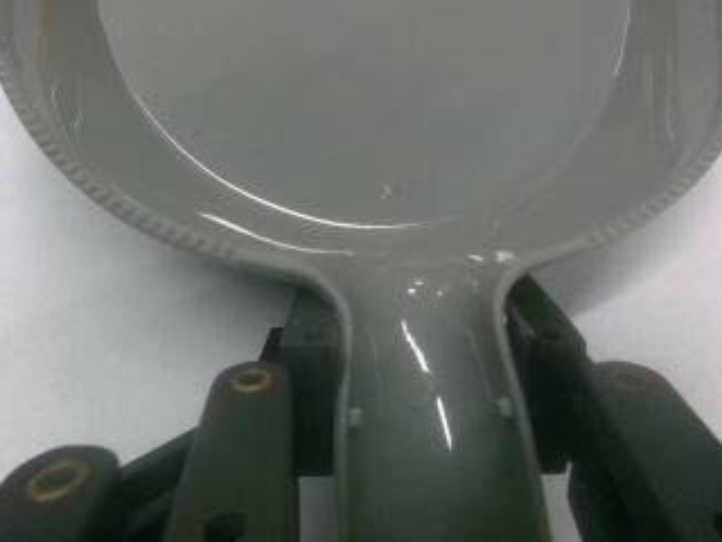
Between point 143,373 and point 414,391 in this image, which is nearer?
point 414,391

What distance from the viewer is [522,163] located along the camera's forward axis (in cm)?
12.5

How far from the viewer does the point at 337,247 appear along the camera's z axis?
0.353 feet

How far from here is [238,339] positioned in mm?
120

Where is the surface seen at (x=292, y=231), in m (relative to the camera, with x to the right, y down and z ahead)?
(-0.016, -0.009, 0.112)

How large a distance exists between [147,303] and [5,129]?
0.071 meters

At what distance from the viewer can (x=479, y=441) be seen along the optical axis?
7.3cm

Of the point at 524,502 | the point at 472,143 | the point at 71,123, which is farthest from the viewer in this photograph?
the point at 472,143

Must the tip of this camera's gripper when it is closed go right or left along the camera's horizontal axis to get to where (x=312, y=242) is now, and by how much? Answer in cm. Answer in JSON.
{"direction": "left", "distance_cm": 2.1}

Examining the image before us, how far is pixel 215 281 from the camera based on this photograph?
122mm

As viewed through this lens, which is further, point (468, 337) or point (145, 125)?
point (145, 125)

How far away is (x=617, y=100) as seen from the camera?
0.443 feet

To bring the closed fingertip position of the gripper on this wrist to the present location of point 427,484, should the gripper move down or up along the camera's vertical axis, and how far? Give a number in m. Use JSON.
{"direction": "down", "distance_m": 0.024}

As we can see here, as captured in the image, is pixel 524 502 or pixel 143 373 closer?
pixel 524 502

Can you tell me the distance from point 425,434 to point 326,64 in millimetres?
106

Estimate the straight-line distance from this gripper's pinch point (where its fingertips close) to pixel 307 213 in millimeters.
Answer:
32

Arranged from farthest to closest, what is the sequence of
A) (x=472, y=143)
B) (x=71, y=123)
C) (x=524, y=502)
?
(x=472, y=143) > (x=71, y=123) > (x=524, y=502)

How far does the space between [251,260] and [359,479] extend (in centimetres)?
4.2

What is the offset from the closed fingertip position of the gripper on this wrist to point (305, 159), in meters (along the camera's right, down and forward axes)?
(-0.025, -0.036, 0.013)

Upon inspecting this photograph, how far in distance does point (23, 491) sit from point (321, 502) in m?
0.051

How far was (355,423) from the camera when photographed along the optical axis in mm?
78

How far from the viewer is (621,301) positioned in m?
0.119

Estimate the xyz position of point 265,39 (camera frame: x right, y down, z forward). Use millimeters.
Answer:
(-27, -65, 137)

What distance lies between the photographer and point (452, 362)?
8.3 centimetres

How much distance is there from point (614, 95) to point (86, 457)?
148 millimetres

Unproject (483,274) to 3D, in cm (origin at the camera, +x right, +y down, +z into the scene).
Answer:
(2.4, 0.1, 9.5)

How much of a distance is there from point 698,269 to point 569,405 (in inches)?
3.08
